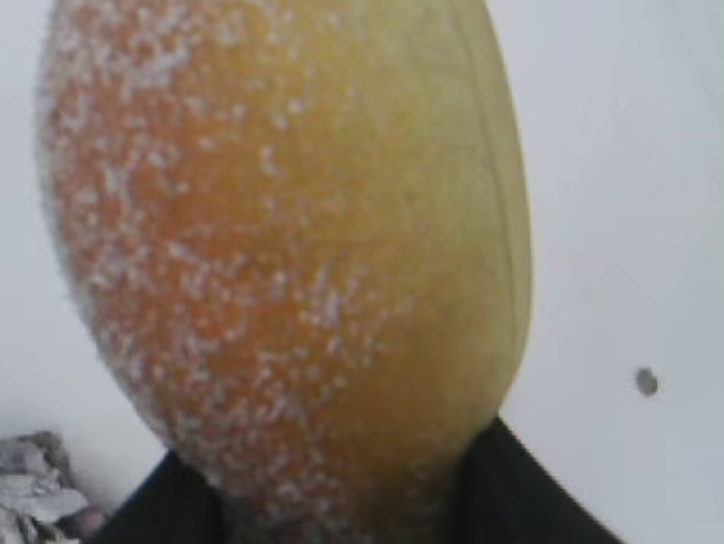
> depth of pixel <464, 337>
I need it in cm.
I'd say 9.3 centimetres.
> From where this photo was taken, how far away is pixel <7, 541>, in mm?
Roughly 196 millimetres.
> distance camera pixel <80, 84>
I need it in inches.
It's about 3.3 inches away.
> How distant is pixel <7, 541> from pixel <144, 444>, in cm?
It's about 3.8 centimetres.
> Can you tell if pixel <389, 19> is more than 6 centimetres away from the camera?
yes
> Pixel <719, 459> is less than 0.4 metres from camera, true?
yes
